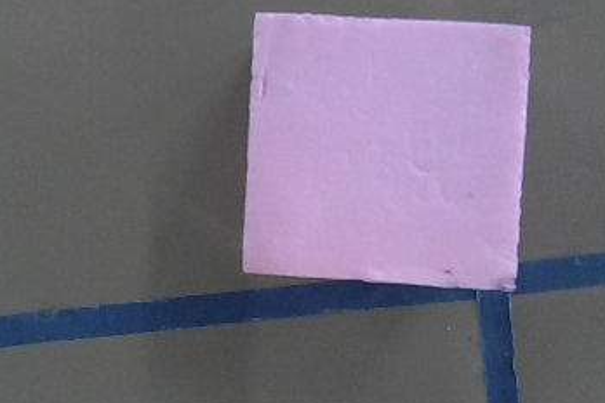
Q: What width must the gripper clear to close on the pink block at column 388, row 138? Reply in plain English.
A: Approximately 6 cm.
